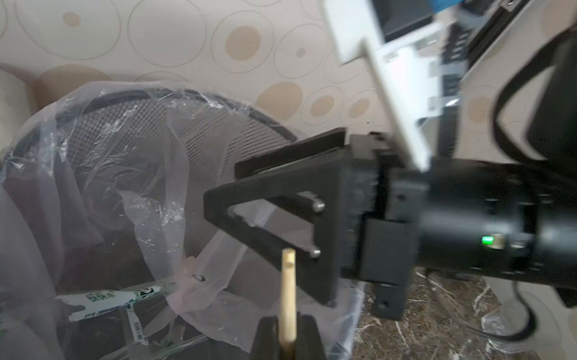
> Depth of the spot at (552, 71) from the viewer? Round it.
That's 13 cm.
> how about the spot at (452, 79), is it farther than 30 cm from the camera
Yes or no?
no
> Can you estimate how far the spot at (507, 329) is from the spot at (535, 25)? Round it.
Roughly 57 cm in a straight line.
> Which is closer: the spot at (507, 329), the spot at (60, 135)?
The spot at (60, 135) is closest.
